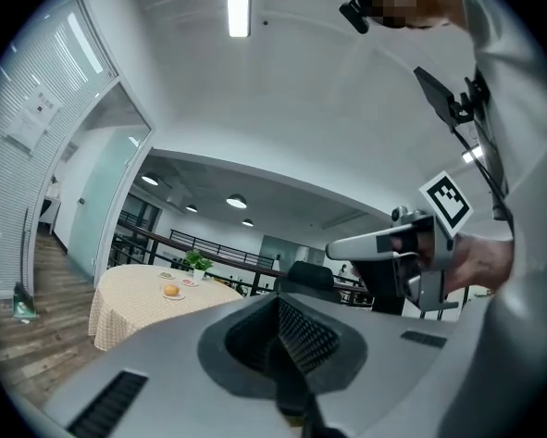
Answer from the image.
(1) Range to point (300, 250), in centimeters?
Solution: 763.4 centimeters
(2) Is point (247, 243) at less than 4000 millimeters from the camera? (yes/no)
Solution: no
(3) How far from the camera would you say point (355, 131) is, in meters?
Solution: 1.995 meters
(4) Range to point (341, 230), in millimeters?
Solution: 7327 millimeters
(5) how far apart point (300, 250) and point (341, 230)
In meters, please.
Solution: 2.568 meters
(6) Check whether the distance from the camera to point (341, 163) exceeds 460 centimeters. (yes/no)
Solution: no
